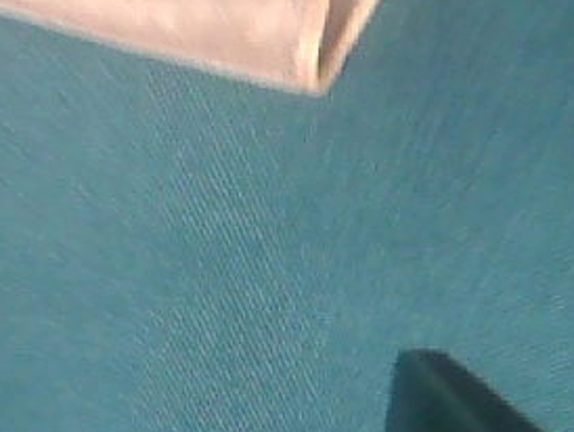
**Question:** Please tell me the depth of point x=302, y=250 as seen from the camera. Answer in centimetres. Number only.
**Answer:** 32.4

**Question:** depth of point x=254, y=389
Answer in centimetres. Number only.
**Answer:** 34.0

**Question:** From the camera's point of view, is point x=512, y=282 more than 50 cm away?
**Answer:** No.

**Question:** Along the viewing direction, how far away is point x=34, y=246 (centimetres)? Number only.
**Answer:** 32.9

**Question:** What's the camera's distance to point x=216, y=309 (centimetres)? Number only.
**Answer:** 33.2

